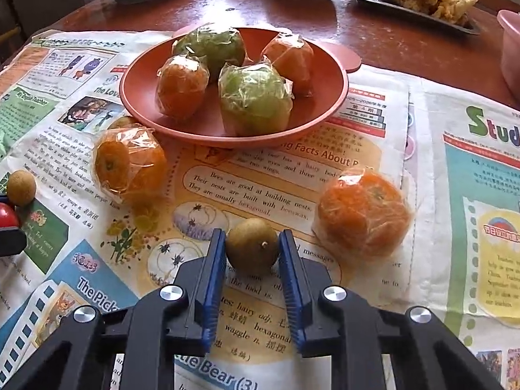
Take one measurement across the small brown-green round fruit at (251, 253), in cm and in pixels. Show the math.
Actual size: about 2.4 cm
Endpoints: (251, 218), (251, 275)
Apparent size = 275 - 218 = 57 px
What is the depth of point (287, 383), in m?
0.090
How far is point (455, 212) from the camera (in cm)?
13.2
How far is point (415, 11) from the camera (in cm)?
28.6
